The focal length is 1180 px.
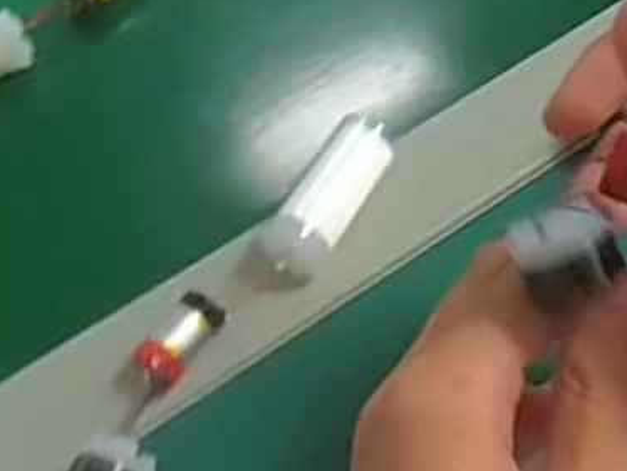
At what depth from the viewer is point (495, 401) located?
0.801 feet

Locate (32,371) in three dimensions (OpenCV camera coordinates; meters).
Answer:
(-0.080, 0.039, 0.353)

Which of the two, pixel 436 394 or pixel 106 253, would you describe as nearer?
pixel 436 394

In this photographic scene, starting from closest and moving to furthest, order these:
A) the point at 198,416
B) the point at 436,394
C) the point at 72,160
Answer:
the point at 436,394 < the point at 198,416 < the point at 72,160

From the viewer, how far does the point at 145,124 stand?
47.2cm

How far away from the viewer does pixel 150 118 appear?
0.472 m

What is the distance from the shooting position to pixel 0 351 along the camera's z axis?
0.480m

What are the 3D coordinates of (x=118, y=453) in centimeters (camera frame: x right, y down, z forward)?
(-5.1, 5.7, 32.0)

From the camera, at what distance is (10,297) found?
1.560 feet

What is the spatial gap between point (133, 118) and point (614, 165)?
26.0 centimetres

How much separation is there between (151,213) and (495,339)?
0.253m

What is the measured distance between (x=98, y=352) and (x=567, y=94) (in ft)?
0.537

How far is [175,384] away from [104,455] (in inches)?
1.26

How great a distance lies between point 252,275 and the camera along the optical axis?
362mm

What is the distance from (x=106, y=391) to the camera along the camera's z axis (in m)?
0.348

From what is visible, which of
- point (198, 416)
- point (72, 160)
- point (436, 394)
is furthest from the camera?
point (72, 160)

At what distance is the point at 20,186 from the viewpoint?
0.462 metres

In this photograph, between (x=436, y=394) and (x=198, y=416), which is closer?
(x=436, y=394)

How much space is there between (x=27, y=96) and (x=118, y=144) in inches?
1.49

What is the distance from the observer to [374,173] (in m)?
0.368

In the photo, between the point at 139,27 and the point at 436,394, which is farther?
the point at 139,27

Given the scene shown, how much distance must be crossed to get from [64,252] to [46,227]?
12 mm

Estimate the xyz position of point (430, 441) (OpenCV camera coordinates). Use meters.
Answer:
(0.024, 0.042, 0.240)
